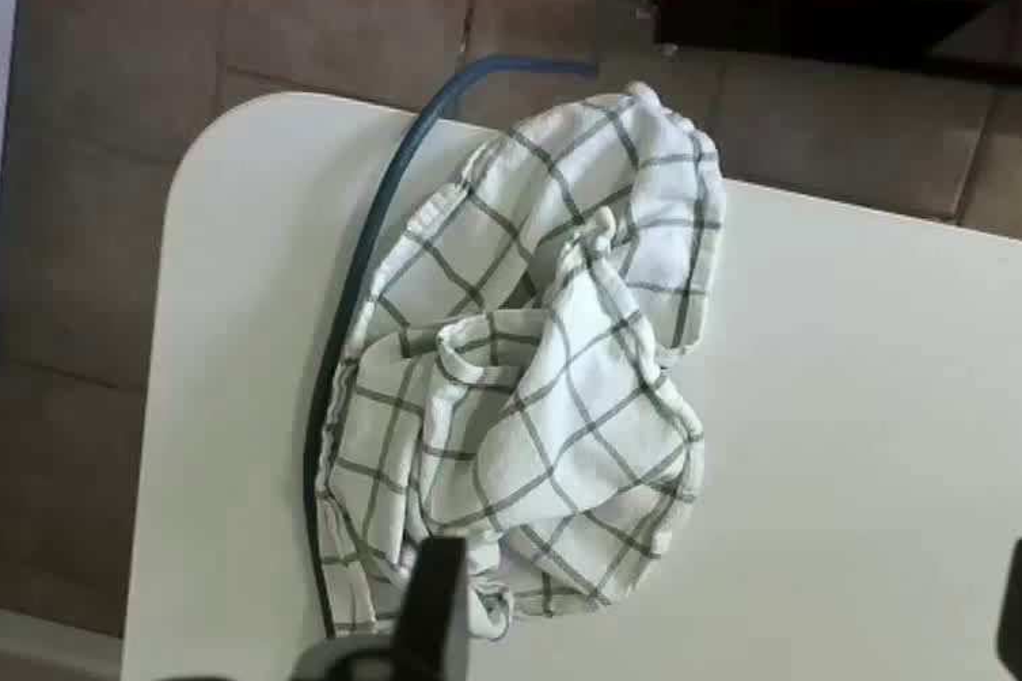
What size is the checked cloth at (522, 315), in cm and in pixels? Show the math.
True size ≈ 27.7 cm
Opposite edges: (495, 636), (539, 115)
Size in pixels = √((539 - 495)² + (636 - 115)²) = 523 px
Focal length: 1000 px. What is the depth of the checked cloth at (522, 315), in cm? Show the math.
Depth = focal length × true size / size in pixels = 1000 × 27.7 / 523 = 53.0 cm
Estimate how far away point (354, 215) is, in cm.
53.1
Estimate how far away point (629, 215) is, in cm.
49.9
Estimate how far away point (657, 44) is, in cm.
126.5
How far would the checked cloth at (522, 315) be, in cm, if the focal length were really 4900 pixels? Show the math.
Depth = focal length × true size / size in pixels = 4900 × 27.7 / 523 = 259.5 cm
